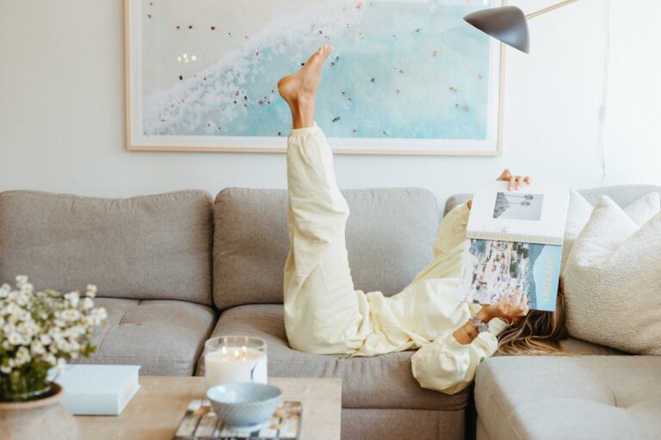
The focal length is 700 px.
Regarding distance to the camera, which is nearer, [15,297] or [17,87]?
[15,297]

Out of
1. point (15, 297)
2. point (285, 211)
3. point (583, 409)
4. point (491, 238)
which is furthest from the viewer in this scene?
point (285, 211)

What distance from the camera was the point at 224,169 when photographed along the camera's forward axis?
112 inches

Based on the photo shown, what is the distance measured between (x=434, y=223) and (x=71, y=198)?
1.36m

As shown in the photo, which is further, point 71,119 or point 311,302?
point 71,119

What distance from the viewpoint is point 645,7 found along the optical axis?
2.85m

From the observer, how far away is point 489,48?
2.82m

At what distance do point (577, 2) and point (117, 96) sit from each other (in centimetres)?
190

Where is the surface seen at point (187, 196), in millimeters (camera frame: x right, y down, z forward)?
(-535, -88, 2607)

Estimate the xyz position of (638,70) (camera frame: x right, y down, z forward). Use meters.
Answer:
(1.27, -0.62, 2.88)

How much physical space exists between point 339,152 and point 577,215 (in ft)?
3.15

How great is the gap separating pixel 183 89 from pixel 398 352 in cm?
142

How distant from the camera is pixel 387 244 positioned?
2514 millimetres

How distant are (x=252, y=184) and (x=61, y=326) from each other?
183 centimetres

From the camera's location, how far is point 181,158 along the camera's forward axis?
283 cm

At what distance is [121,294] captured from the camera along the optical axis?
2.53 meters

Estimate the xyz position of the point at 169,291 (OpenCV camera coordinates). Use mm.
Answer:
(-588, 262, 2541)

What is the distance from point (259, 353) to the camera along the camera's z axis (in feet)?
4.51

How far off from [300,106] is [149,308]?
92cm

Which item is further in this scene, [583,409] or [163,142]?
[163,142]

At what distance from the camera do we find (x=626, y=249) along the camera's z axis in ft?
6.56

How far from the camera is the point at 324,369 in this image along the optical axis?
1949mm

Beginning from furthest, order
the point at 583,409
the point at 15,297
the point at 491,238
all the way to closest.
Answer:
the point at 491,238 → the point at 583,409 → the point at 15,297
